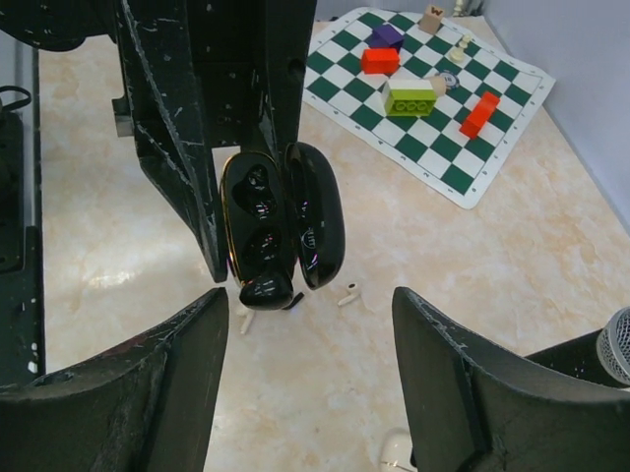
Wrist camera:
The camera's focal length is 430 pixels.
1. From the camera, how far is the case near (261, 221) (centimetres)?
about 15.4 cm
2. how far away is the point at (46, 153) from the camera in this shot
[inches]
about 18.9 in
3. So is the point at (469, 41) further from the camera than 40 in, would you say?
no
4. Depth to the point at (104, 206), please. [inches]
about 18.2 in
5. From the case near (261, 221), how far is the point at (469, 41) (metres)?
about 0.698 m
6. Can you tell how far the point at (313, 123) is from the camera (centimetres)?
about 56.6 cm
